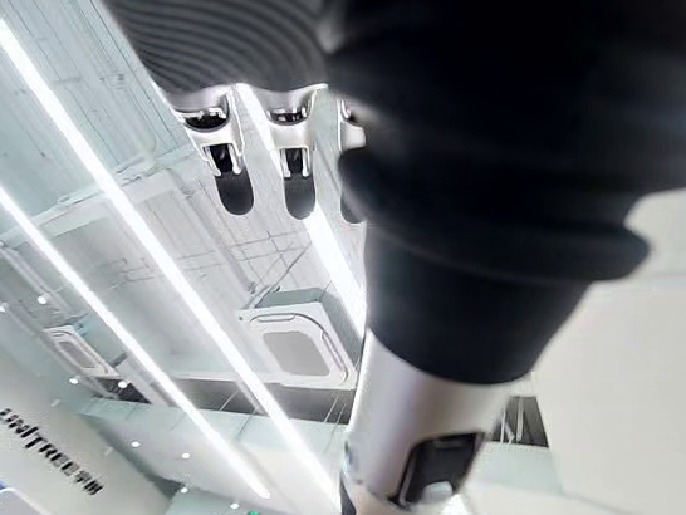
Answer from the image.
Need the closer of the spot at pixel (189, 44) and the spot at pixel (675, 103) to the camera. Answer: The spot at pixel (675, 103)
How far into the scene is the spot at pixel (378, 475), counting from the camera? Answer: Approximately 71 mm
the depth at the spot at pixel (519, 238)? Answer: Approximately 47 mm
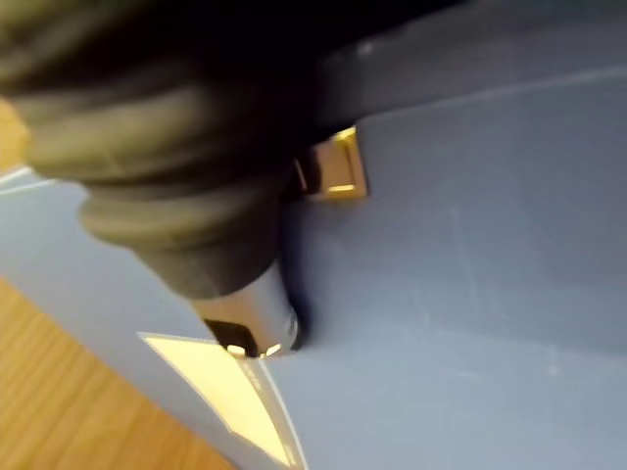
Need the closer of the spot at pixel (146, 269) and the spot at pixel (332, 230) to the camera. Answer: The spot at pixel (332, 230)
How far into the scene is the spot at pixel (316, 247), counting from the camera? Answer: Approximately 90 mm
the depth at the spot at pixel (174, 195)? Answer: Approximately 57 mm
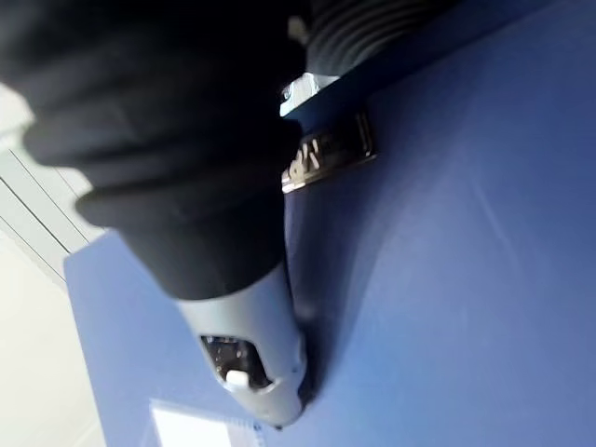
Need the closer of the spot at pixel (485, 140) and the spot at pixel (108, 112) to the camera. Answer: The spot at pixel (108, 112)
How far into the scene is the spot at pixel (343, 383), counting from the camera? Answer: Approximately 123 mm
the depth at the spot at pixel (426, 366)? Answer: Approximately 102 mm
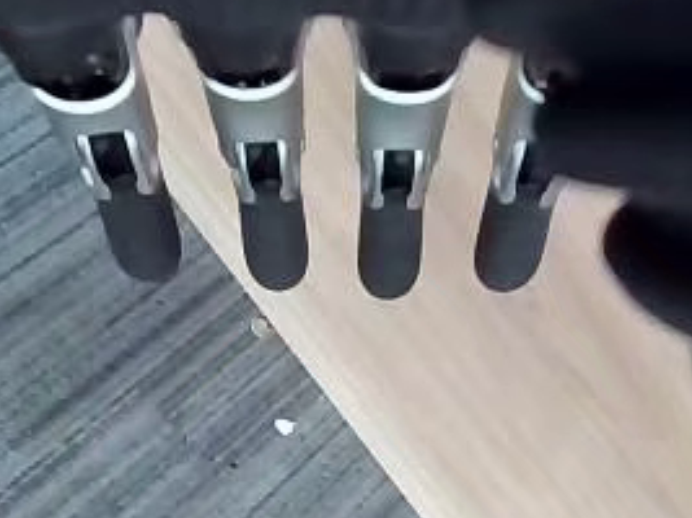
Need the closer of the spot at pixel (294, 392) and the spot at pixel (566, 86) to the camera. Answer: The spot at pixel (566, 86)
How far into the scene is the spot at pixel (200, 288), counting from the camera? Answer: Approximately 654 mm
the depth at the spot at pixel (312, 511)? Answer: Approximately 644 mm
